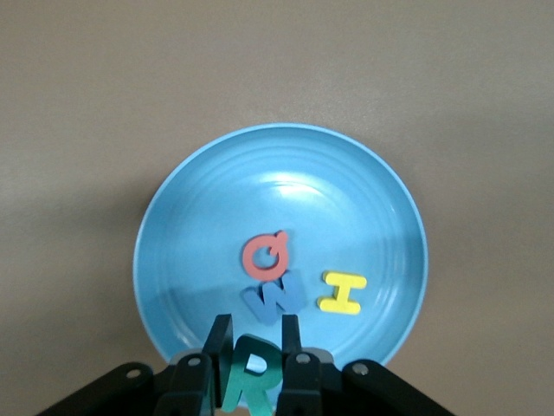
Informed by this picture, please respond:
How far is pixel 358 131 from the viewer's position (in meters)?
0.243

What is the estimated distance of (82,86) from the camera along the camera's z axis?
0.725 ft

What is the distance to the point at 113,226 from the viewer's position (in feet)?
0.766

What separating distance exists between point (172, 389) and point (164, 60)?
0.671 feet

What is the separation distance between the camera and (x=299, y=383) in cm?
10.2

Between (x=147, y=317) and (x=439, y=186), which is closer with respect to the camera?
(x=147, y=317)

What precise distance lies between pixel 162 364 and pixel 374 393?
200 mm

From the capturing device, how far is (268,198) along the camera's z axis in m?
0.235

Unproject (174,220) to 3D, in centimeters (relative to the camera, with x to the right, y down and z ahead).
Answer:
(-7.0, 0.7, 22.3)

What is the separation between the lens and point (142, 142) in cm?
22.9

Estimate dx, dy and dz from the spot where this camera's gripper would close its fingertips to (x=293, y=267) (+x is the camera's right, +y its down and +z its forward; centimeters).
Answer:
(2.1, -1.8, 7.9)

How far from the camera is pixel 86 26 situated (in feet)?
0.712

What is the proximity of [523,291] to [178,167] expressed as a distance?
0.285 m

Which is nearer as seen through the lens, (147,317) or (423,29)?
(147,317)

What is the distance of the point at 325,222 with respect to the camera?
24.1 centimetres

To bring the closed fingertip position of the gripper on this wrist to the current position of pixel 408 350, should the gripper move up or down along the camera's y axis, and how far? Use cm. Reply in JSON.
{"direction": "down", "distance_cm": 5.3}

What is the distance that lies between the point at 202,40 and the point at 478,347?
0.317 m

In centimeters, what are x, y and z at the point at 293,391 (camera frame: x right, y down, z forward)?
(0.4, 5.1, 9.4)

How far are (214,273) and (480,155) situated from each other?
0.717 feet

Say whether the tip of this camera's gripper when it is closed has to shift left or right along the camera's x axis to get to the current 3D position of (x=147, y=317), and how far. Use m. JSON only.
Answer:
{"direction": "left", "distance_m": 0.075}

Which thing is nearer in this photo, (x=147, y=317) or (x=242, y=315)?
(x=147, y=317)

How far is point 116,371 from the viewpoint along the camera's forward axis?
0.360 ft

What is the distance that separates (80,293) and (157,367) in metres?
0.078

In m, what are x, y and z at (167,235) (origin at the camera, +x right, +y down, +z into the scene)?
(-0.074, 0.017, 0.223)

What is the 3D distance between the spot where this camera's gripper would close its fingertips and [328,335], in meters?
0.104
